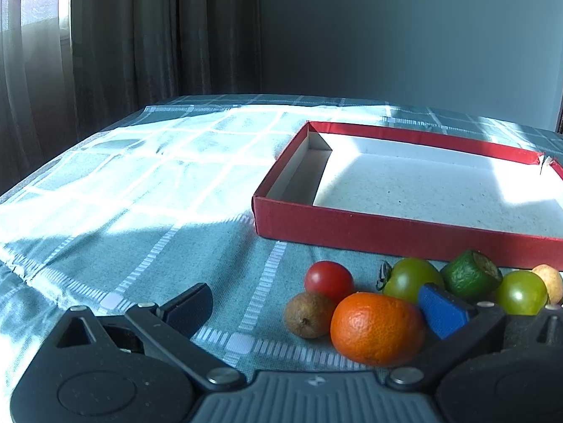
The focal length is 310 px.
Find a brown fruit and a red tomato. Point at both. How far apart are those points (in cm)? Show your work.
Brown fruit: pixel (309, 312), depth ≈ 14.7 cm
Red tomato: pixel (328, 278), depth ≈ 17.0 cm
Difference in the image plane ≈ 1.6 cm
Depth difference = 17.0 − 14.7 = 2.3 cm
Straight-line distance = √(difference in the image plane² + depth difference²) = √(1.6² + 2.3²) = 2.8 cm
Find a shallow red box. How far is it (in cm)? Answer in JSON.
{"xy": [491, 198], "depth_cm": 28.9}
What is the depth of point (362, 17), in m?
1.01
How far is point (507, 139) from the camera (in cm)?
47.0
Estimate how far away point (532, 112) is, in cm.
91.8
